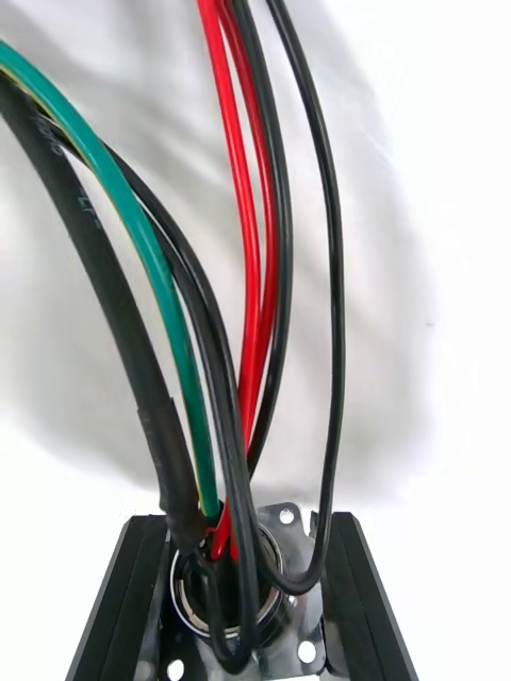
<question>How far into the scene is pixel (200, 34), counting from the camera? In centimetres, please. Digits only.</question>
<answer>6.8</answer>
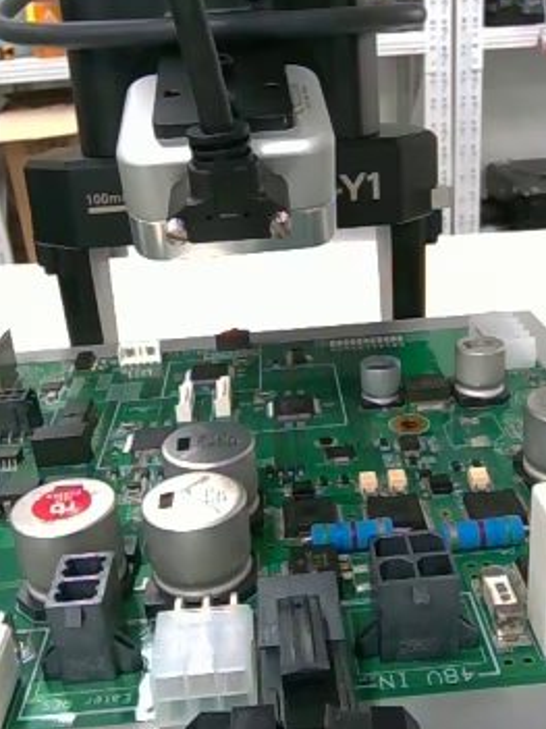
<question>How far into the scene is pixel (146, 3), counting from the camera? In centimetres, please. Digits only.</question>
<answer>20.9</answer>
